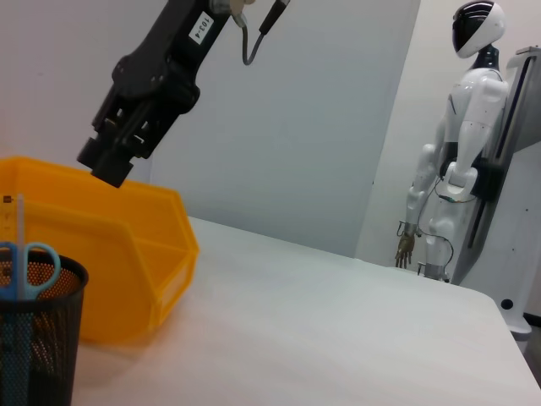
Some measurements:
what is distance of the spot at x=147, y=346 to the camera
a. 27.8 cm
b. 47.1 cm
b
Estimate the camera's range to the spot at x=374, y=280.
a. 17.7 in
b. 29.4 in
b
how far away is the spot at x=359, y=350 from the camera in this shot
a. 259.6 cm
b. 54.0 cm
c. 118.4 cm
b
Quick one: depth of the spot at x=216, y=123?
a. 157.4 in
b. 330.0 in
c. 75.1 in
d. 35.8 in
d
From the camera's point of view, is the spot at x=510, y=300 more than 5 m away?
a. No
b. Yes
a
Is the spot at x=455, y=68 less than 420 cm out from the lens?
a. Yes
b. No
a
